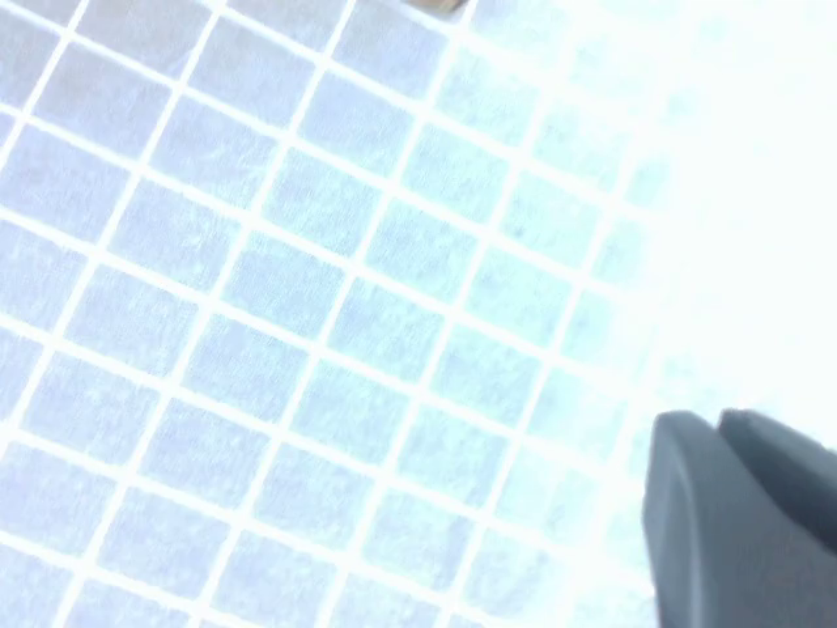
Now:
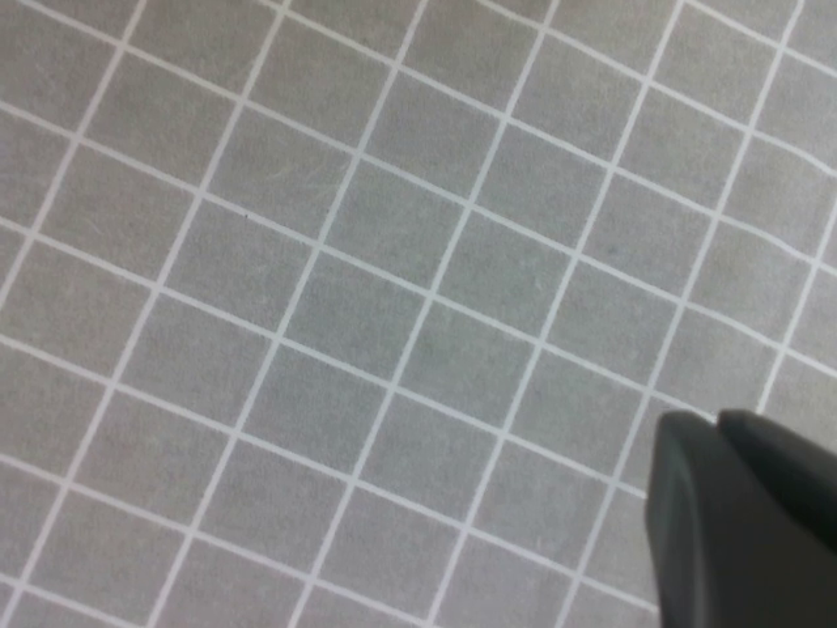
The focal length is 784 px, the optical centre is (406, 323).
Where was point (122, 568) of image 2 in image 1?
[60, 510]
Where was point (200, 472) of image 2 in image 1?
[136, 423]
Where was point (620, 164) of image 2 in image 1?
[526, 156]
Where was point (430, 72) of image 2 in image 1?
[356, 68]
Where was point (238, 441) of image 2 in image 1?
[173, 394]
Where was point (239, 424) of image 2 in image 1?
[174, 379]
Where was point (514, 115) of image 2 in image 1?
[432, 110]
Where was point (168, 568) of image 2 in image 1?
[103, 511]
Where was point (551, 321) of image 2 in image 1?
[464, 293]
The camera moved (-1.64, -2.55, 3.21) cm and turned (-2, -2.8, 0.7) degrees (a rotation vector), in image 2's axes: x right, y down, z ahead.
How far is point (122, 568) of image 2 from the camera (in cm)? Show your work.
In image 1: (60, 510)
Lens distortion: small
With the camera's turn undone = (60, 510) rotated by (2, 2.8, -0.7) degrees = (109, 482)
Disparity in y = 482 − 568 = -86 px
Pixels from centre = 482 − 323 = 159 px
Depth = (focal length × move down − pixels from centre × move ahead) / disparity = (784 × (-2.55) − 159 × 3.21) / (-86) = (-1999.2 − 510.39) / (-86) = -2509.59 / (-86) = 29.2 cm
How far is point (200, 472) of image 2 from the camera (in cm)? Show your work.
In image 1: (136, 423)
Lens distortion: small
With the camera's turn undone = (136, 423) rotated by (2, 2.8, -0.7) degrees = (180, 397)
Disparity in y = 397 − 472 = -75 px
Pixels from centre = 397 − 323 = 74 px
Depth = (focal length × move down − pixels from centre × move ahead) / disparity = (784 × (-2.55) − 74 × 3.21) / (-75) = (-1999.2 − 237.54) / (-75) = -2236.74 / (-75) = 29.8 cm
